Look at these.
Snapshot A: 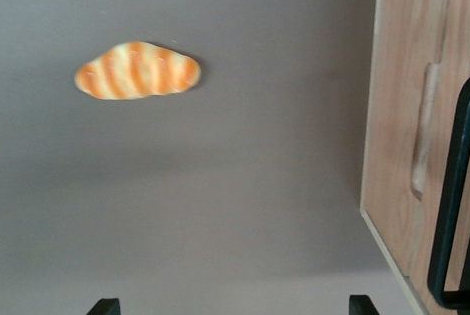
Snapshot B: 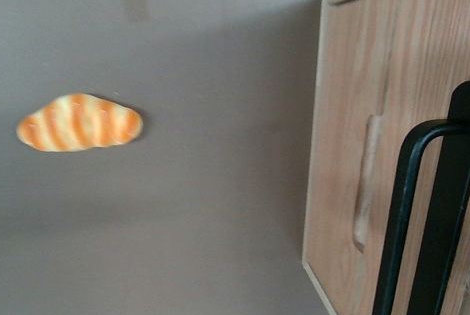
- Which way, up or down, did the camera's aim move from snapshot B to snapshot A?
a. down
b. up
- a.
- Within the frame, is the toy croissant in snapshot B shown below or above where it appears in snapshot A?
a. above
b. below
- b.
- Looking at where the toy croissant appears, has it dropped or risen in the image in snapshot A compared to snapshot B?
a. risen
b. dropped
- a.
